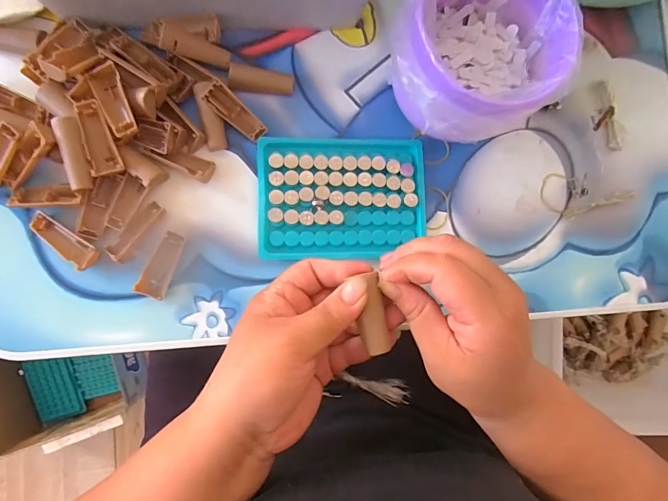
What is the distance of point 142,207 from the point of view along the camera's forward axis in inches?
11.06

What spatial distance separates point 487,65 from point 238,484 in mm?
308

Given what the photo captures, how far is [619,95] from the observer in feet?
1.097

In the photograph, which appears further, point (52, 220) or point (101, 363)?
point (101, 363)

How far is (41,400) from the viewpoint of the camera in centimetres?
70.4

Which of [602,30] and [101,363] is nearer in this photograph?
[602,30]

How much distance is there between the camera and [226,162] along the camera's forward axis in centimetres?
29.8

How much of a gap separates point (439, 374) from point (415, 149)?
177 millimetres

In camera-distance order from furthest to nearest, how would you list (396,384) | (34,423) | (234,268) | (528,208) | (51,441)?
(34,423) > (51,441) > (528,208) > (234,268) > (396,384)

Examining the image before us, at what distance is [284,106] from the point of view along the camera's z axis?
304mm

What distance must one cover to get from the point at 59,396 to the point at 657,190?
94.4 centimetres

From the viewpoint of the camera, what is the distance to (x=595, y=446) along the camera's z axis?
225 mm

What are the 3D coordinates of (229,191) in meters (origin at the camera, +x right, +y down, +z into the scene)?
(-0.082, -0.046, 0.297)

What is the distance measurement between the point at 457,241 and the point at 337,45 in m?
0.203

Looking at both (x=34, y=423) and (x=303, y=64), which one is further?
(x=34, y=423)

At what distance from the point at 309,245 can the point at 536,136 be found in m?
0.218

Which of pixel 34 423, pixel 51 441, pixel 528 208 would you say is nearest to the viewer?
pixel 528 208

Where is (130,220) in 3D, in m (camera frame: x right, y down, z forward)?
(-0.149, -0.022, 0.279)

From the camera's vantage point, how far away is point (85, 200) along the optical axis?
273 mm

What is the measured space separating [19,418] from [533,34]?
92.6 centimetres

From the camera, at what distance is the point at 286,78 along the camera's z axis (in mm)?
299

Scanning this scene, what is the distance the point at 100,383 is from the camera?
743 mm

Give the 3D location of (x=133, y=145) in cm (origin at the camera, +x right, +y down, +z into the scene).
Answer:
(-14.7, -7.7, 27.8)
